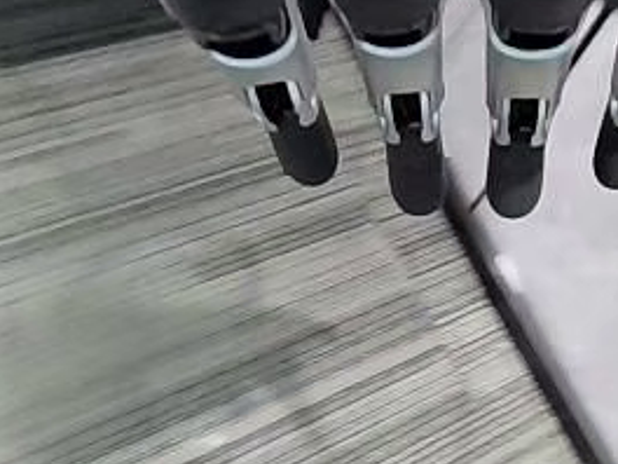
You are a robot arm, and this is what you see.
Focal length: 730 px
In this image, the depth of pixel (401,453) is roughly 71 cm.
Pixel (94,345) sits 68 cm from the camera.
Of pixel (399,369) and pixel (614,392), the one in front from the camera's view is pixel (614,392).
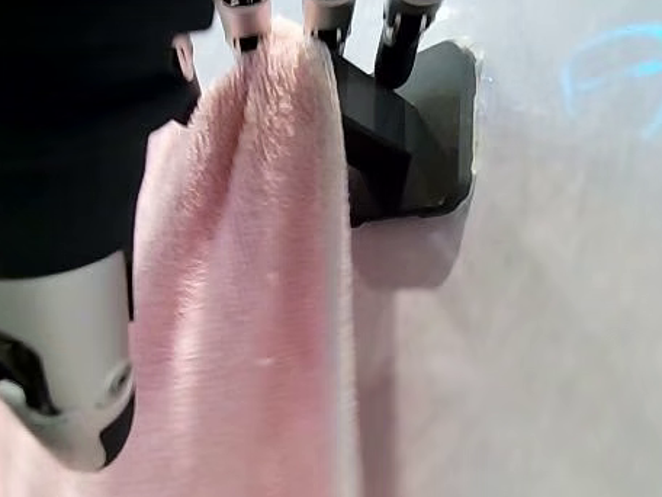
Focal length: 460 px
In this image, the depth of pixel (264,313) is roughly 15 cm.
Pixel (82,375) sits 7 cm from the camera.
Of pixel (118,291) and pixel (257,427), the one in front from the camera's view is pixel (118,291).
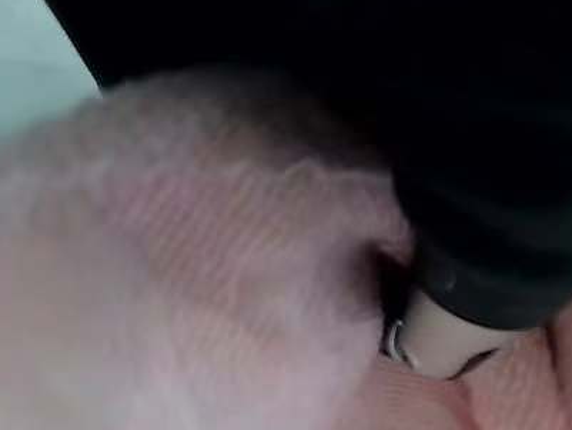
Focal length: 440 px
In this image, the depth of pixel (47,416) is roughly 12 cm.
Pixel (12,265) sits 10 cm from the camera.
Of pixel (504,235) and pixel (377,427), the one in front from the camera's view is pixel (504,235).
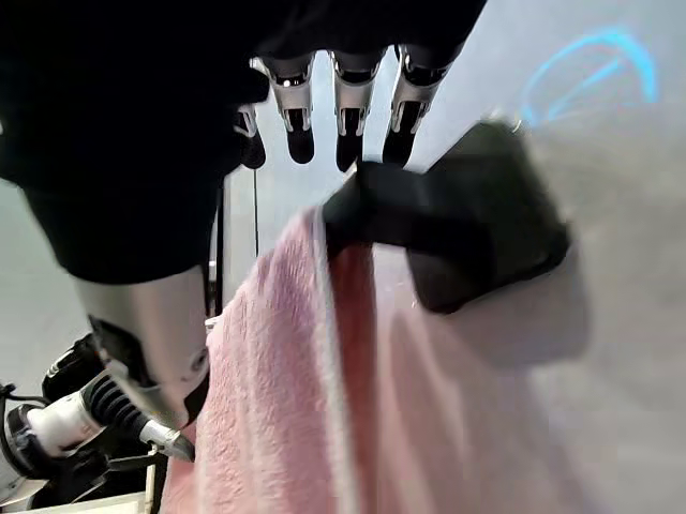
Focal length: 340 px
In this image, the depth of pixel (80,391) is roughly 31 cm.
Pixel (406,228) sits 14 cm from the camera.
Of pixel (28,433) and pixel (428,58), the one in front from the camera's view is pixel (428,58).
